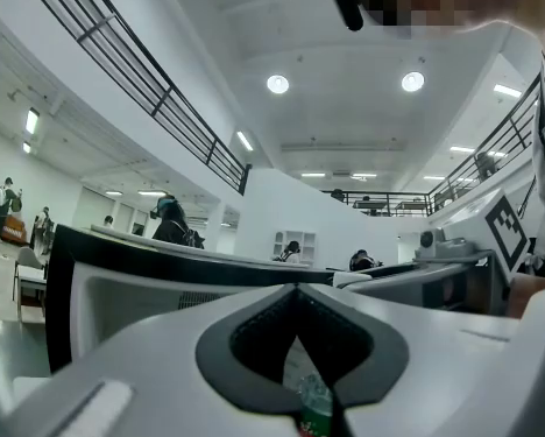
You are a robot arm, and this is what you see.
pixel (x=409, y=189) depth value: 715 cm
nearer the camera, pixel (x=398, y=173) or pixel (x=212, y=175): pixel (x=212, y=175)
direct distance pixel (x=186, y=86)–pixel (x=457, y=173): 757 cm
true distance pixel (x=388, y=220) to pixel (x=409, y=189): 553 cm
